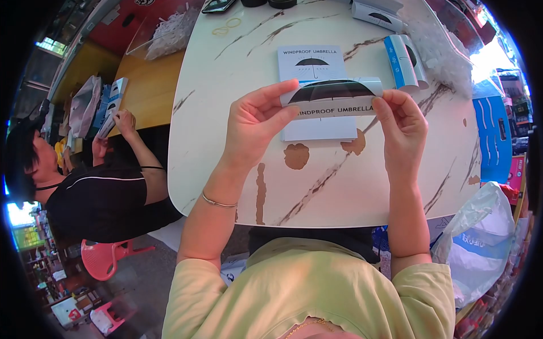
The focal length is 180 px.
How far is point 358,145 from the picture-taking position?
26.6 centimetres

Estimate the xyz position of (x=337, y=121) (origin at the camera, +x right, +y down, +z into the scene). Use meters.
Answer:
(0.106, -0.077, 0.260)

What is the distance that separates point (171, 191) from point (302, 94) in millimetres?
303

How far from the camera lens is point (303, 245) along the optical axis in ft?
1.133

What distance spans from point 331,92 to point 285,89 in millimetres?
52

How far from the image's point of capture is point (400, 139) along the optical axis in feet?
0.498

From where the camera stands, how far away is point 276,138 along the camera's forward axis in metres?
0.283

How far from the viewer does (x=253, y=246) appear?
1.516 feet

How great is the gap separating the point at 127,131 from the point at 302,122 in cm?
56.3

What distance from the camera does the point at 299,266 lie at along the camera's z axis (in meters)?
0.227

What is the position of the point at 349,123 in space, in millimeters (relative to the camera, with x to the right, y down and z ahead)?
(126, -75, 257)

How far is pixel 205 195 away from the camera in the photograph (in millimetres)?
237

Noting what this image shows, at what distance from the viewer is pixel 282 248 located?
0.359m

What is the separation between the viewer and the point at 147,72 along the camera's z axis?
522mm

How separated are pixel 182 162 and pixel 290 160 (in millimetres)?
204

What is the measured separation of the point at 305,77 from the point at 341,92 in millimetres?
125

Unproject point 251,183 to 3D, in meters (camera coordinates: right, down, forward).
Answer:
(-0.034, 0.023, 0.291)
